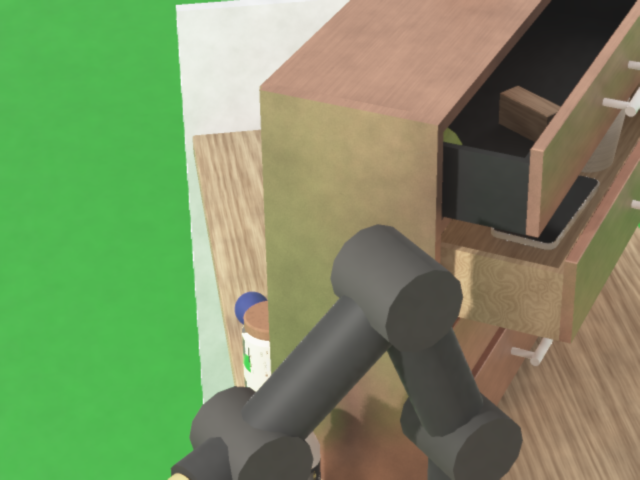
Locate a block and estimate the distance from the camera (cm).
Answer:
(525, 112), 170.3 cm

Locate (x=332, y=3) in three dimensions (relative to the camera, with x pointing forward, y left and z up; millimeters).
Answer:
(2373, -17, 330)

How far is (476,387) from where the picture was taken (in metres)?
1.574

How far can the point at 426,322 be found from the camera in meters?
1.456

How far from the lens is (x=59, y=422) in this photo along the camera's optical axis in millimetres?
2993

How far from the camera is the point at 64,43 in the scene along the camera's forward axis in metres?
4.287

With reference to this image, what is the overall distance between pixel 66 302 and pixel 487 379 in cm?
163.4

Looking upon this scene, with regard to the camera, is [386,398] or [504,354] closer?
[386,398]

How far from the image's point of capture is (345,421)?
1750mm

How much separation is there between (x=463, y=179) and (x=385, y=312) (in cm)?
19.6

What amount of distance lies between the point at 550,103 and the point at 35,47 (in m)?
2.759

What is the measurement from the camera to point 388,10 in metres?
1.728

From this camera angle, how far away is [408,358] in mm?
1500

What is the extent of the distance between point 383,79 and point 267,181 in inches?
5.89

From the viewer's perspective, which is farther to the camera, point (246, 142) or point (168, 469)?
point (168, 469)

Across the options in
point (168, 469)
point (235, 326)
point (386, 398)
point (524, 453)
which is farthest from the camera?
point (168, 469)

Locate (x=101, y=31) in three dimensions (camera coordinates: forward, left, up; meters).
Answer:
(4.343, 0.558, 0.533)

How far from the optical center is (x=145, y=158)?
3.783 m
